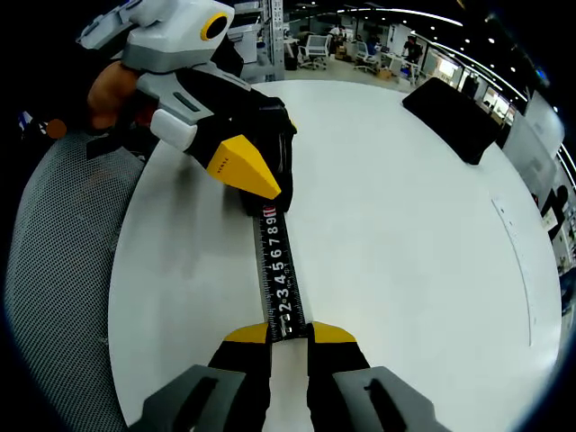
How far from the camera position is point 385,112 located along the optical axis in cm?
29.5

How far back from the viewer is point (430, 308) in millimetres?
124

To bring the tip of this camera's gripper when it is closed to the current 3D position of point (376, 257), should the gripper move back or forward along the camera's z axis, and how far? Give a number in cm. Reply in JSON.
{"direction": "forward", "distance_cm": 2.6}

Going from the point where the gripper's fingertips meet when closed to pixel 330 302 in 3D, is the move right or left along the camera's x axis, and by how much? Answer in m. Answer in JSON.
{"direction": "right", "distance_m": 0.027}

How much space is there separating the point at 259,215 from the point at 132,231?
162 mm

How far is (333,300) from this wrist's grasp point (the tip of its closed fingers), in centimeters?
3.2

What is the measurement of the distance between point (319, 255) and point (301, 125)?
205 millimetres

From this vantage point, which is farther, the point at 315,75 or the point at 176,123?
the point at 315,75

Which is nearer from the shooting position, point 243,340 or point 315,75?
point 243,340

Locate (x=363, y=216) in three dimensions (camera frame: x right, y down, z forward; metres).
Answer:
(0.070, -0.012, 0.172)

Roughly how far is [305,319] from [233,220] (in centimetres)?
10.8

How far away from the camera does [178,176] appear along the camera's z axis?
0.211m

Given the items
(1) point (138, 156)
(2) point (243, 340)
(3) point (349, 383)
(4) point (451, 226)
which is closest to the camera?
(3) point (349, 383)

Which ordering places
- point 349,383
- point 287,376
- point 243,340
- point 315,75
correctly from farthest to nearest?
1. point 315,75
2. point 287,376
3. point 243,340
4. point 349,383

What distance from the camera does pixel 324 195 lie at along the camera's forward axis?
0.610ft

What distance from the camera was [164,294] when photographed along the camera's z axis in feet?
0.450

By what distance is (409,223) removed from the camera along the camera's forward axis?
0.547ft

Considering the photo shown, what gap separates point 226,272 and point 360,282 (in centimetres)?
11.0

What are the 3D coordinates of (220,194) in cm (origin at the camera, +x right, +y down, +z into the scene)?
(-7.3, -3.6, 19.1)

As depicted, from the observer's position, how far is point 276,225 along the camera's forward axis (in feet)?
0.498

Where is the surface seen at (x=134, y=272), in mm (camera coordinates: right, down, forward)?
(-161, 45, 146)

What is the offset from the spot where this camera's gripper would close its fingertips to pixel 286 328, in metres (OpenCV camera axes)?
(-0.006, -0.001, -0.021)

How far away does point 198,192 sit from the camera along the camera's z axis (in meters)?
0.195

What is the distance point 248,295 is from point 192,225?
0.092 metres

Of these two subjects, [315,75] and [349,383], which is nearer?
[349,383]

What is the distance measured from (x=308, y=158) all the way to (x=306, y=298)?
157 millimetres

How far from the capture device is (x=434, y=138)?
0.822ft
